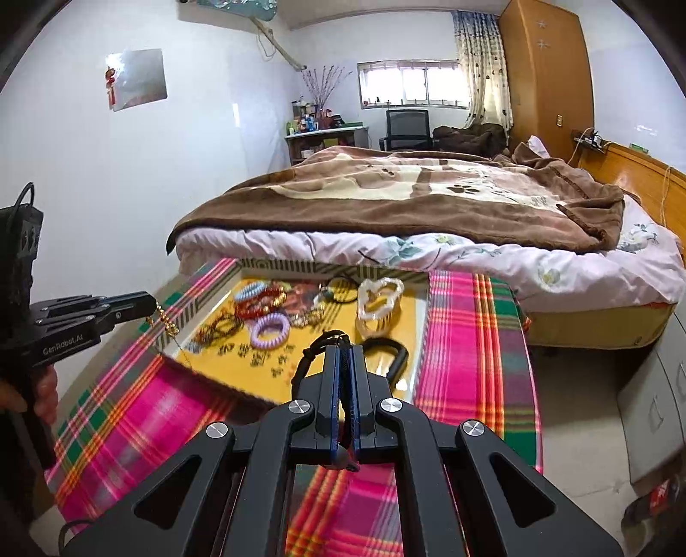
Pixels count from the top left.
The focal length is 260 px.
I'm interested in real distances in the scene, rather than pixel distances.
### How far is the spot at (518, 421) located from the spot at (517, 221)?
approx. 70.2 cm

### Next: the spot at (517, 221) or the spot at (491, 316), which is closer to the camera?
the spot at (491, 316)

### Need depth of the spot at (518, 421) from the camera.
approx. 18.7 cm

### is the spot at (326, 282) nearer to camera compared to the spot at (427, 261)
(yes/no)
yes

